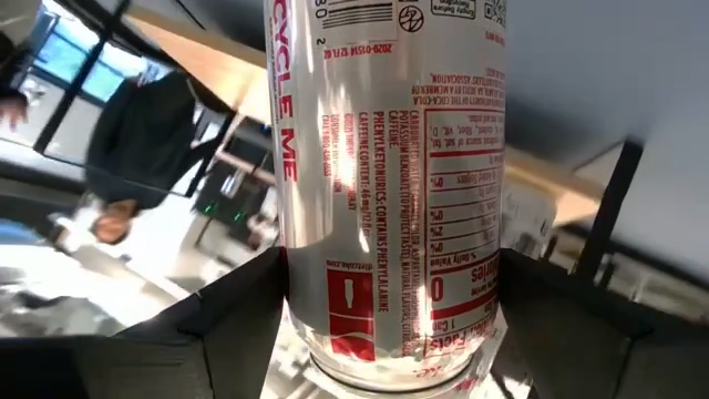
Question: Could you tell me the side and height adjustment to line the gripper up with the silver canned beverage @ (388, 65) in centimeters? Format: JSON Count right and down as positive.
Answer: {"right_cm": -0.4, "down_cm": -5.7}

